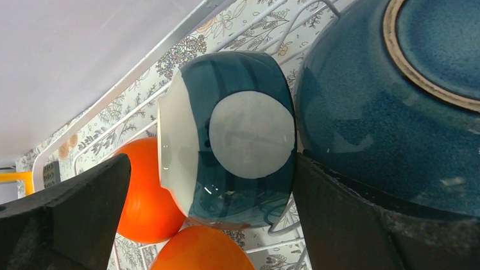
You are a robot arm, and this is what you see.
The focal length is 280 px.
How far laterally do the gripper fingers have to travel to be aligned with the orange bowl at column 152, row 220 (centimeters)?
left by 5.3 centimeters

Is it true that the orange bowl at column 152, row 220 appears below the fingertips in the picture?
yes

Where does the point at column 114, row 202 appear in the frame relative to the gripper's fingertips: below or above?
below

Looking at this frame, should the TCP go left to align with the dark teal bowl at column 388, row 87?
no

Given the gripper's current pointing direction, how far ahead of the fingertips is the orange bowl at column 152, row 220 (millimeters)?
roughly 15 millimeters

